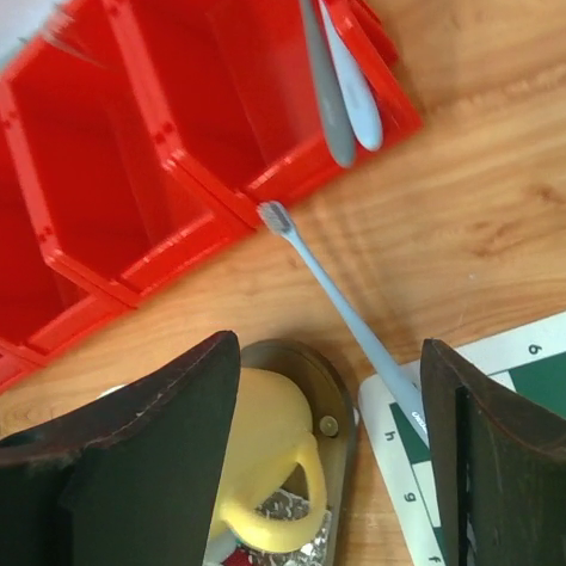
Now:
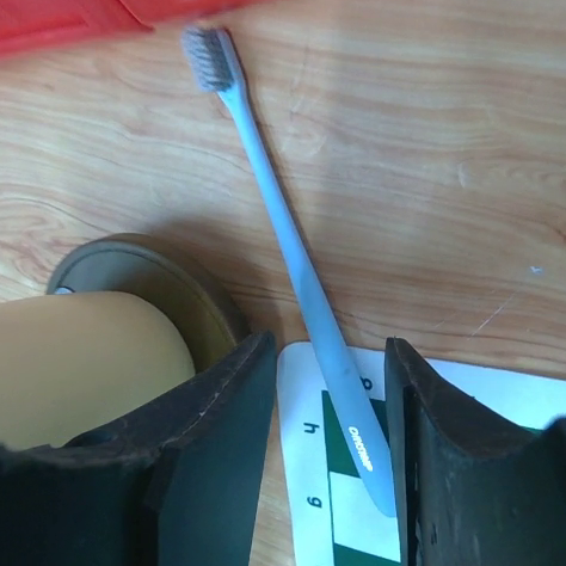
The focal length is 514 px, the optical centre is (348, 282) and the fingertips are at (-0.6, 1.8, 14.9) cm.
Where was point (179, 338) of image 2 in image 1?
[298, 390]
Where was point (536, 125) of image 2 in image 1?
[442, 209]
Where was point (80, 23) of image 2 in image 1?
[217, 241]
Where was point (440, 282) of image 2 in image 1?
[430, 305]
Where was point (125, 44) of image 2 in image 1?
[239, 252]
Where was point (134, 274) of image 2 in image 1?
[265, 359]
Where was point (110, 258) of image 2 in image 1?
[251, 356]
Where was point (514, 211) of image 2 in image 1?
[449, 252]
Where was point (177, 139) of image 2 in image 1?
[273, 288]
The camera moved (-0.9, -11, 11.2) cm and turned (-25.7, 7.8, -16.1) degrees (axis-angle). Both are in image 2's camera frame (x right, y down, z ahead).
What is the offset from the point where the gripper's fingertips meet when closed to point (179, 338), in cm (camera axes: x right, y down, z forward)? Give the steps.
In image 1: (298, 390)
Lens distortion: small
With the camera's turn undone = (298, 390) rotated by (25.7, -7.8, 16.1) degrees = (229, 128)
Disparity in y = 128 - 338 = -210 px
Pixels from centre = 128 - 282 = -154 px
Depth = (focal length × move down - pixels from centre × move ahead) / disparity = (514 × (-11) - (-154) × 11.2) / (-210) = (-5654 - (-1724.8)) / (-210) = -3929.2 / (-210) = 18.7 cm
Right of the camera = (x - centre x) × depth / focal length = (179 - 348) × 18.7 / 514 = -6.1 cm
Down from the camera = (y - centre y) × depth / focal length = (338 - 282) × 18.7 / 514 = 2.0 cm
From the fingertips = (right, down, depth) - fingertips = (-6.1, 2.0, 18.7) - (-0.6, 1.8, 14.9) = (-5.5, 0.2, 3.8) cm
Between the fingers? no
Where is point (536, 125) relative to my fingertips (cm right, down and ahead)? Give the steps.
In image 1: (442, 209)
Lens distortion: small
With the camera's turn undone = (442, 209) rotated by (25.7, -7.8, 16.1) degrees = (436, -28)
Disparity in y = -28 - 125 = -153 px
Pixels from centre = -28 - 282 = -310 px
Depth = (focal length × move down - pixels from centre × move ahead) / disparity = (514 × (-11) - (-310) × 11.2) / (-153) = (-5654 - (-3472)) / (-153) = -2182 / (-153) = 14.3 cm
Right of the camera = (x - centre x) × depth / focal length = (536 - 348) × 14.3 / 514 = 5.2 cm
Down from the camera = (y - centre y) × depth / focal length = (125 - 282) × 14.3 / 514 = -4.4 cm
From the fingertips = (right, down, depth) - fingertips = (5.2, -4.4, 14.3) - (-0.6, 1.8, 14.9) = (5.8, -6.2, -0.6) cm
Between the fingers? no
